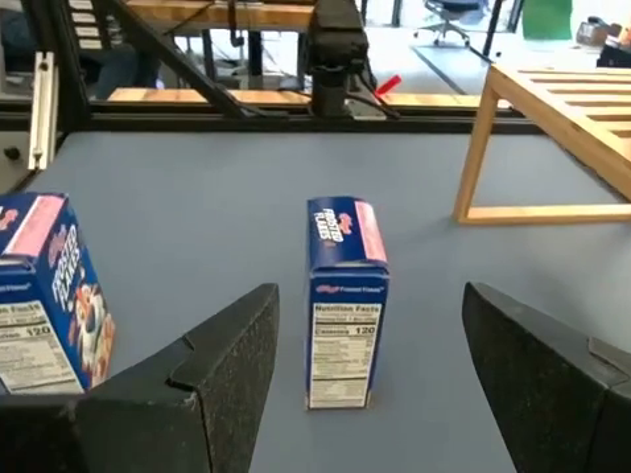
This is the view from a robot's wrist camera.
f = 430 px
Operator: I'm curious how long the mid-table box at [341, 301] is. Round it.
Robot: 14 centimeters
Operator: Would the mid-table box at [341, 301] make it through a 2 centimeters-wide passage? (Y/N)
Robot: N
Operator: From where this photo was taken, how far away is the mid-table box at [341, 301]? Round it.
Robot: 23 centimeters
